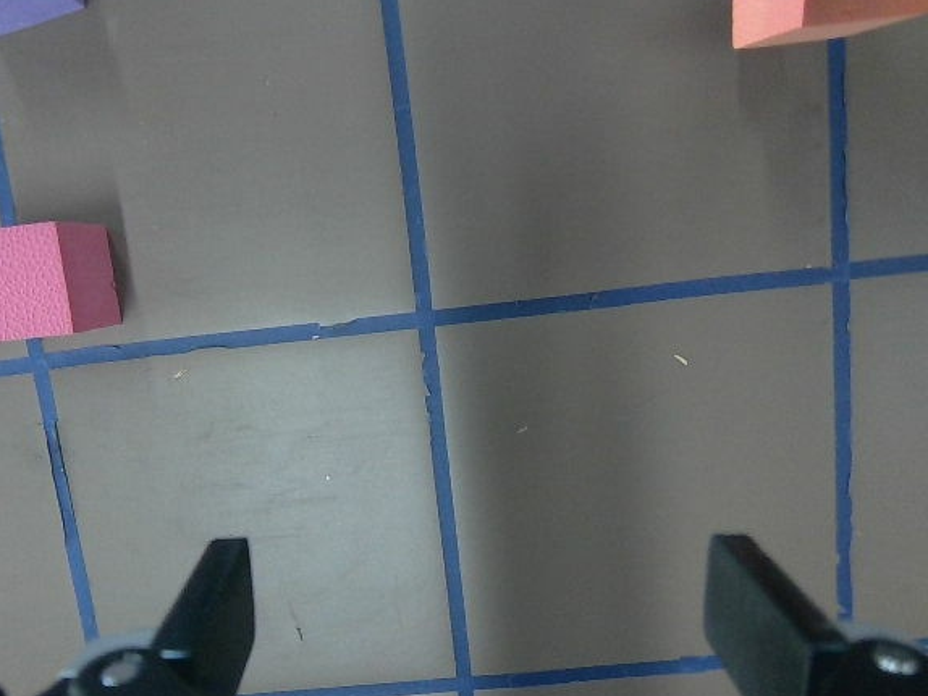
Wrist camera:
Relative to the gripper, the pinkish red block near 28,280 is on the left.
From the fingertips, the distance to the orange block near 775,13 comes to 13 in.
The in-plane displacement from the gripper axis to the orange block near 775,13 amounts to 6 in to the right and 6 in up.
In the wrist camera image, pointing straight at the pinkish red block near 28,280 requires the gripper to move up.
